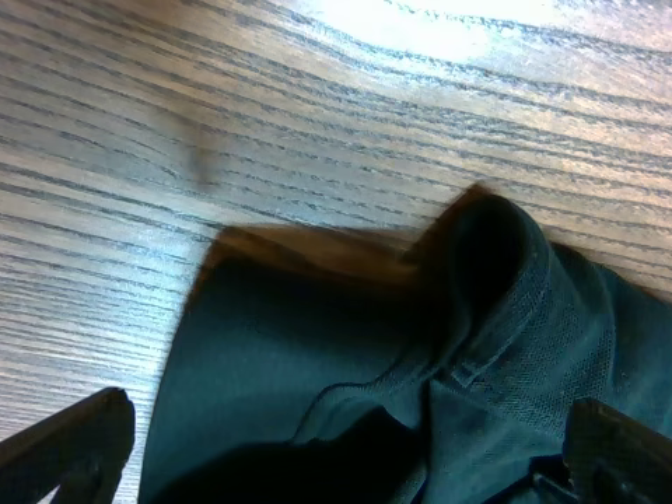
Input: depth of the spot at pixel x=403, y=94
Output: 11.5 centimeters.
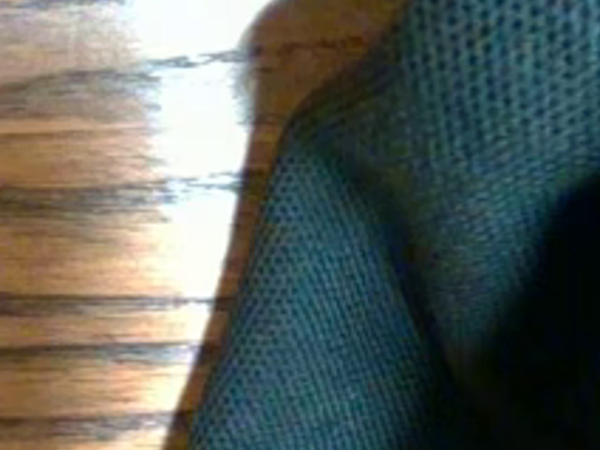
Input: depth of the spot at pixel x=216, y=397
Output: 8.2 centimeters.
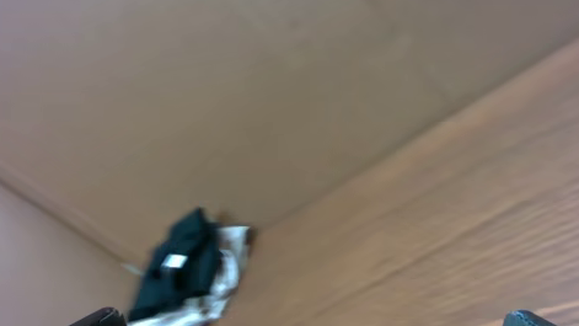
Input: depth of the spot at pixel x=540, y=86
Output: 47.4 centimeters.
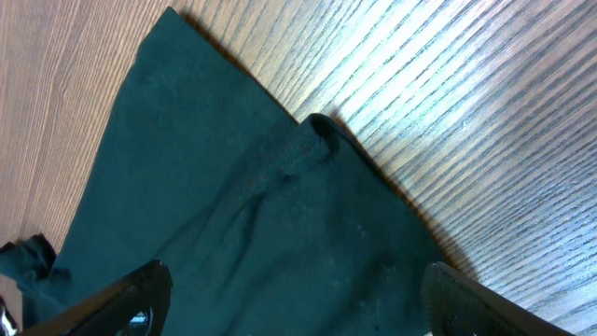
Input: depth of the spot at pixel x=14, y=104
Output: 35.5 centimeters.
